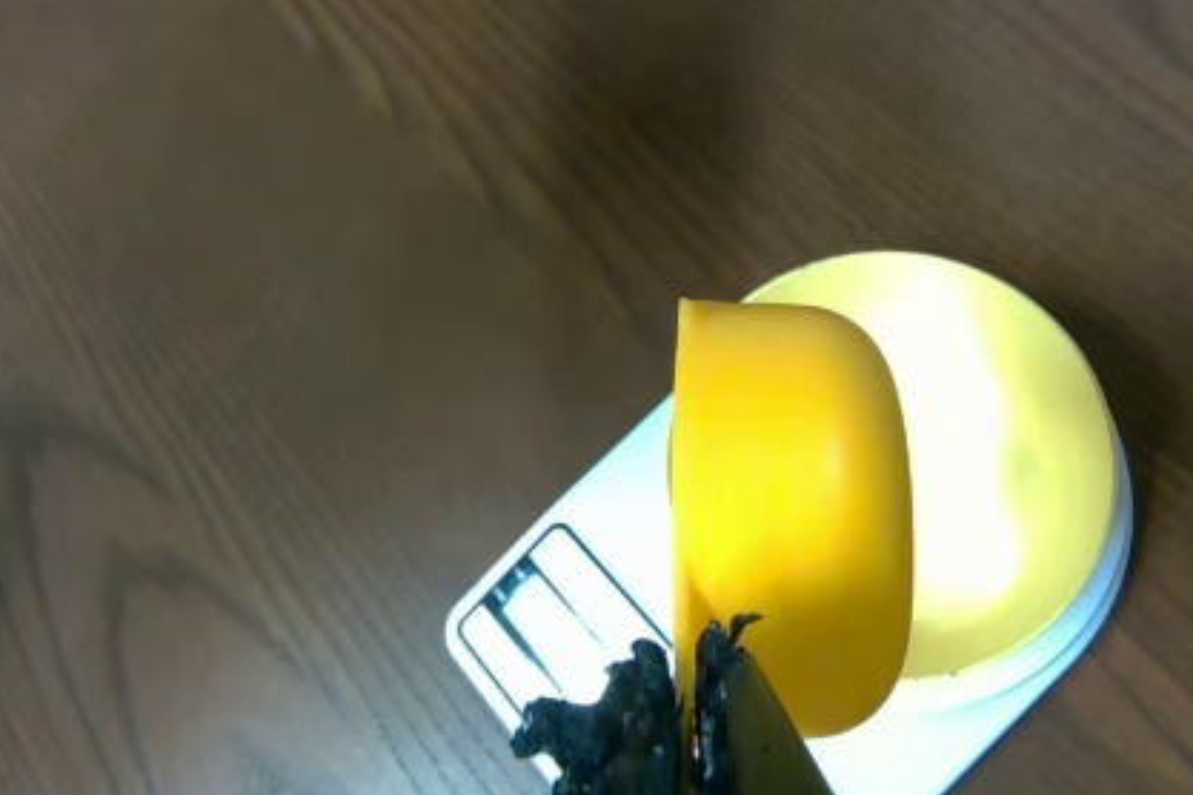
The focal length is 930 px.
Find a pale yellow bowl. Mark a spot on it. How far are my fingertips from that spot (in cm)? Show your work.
Where the fingertips would meet: at (655, 738), depth ≈ 9.5 cm
Pale yellow bowl: at (1014, 456), depth ≈ 27.3 cm
Forward = object depth − fingertip depth = 27.3 − 9.5 = 17.8 cm
Right of the fingertips ≈ 10.5 cm
Down from the fingertips ≈ -1.8 cm
Distance = √(forward² + right² + down²) = √(17.8² + 10.5² + (-1.8)²) = 20.7 cm
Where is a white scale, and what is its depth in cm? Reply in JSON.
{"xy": [573, 593], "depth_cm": 32.0}
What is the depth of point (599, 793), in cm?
7.1
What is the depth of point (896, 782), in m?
0.279
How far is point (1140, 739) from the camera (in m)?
0.289
